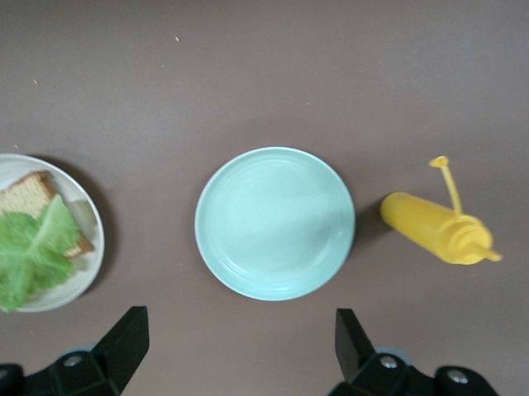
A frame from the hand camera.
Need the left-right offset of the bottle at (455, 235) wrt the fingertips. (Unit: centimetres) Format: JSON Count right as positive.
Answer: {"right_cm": 18.0}
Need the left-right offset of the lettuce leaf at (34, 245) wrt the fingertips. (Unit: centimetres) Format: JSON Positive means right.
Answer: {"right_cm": -25.7}
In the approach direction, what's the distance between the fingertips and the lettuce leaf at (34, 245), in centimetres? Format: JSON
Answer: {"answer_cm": 20.6}
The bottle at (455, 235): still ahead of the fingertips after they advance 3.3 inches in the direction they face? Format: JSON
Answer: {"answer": true}
